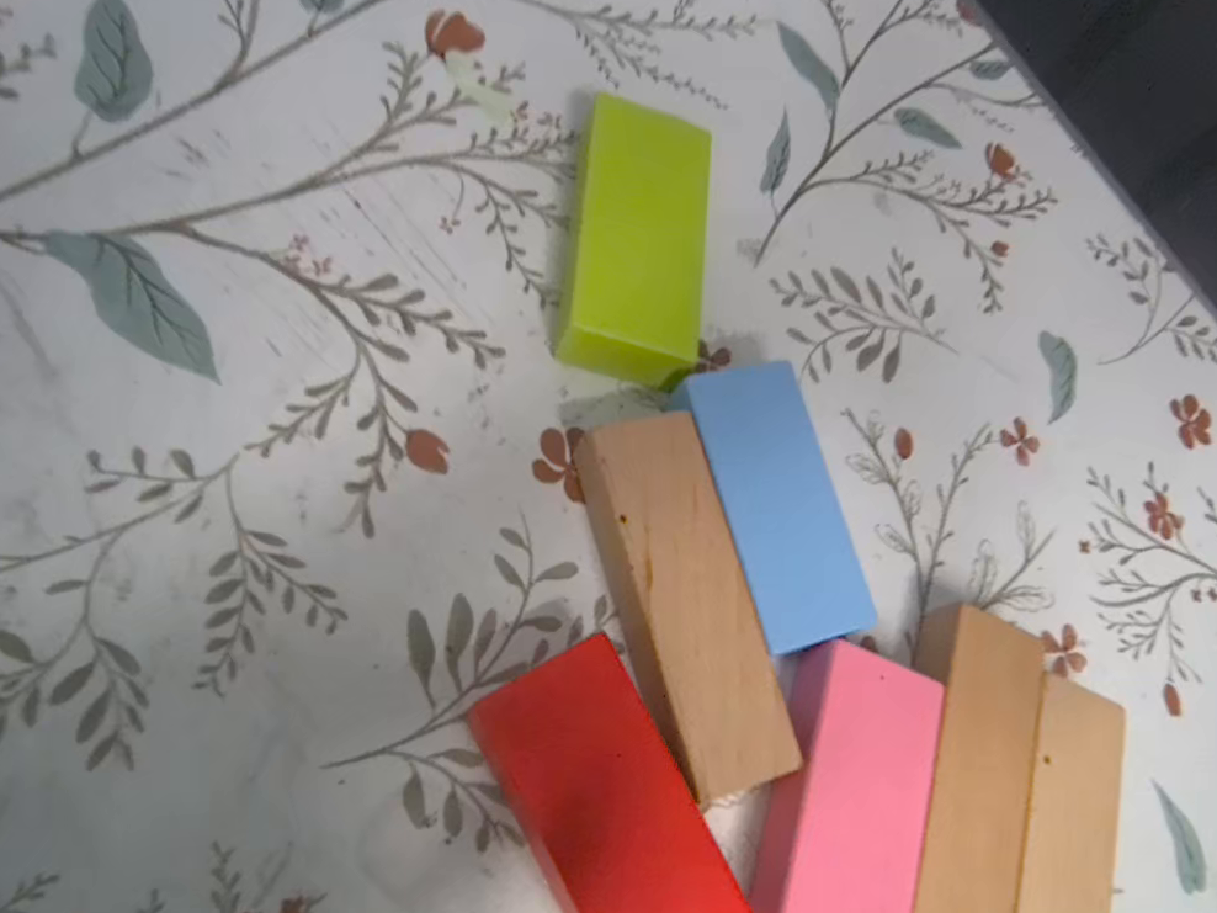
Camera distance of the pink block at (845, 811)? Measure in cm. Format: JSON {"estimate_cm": 16.8}
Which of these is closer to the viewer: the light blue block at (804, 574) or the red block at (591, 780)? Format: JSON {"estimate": "red block"}
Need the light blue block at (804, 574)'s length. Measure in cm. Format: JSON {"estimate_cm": 6.0}
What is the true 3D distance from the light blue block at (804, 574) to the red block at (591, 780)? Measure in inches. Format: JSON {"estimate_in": 2.5}
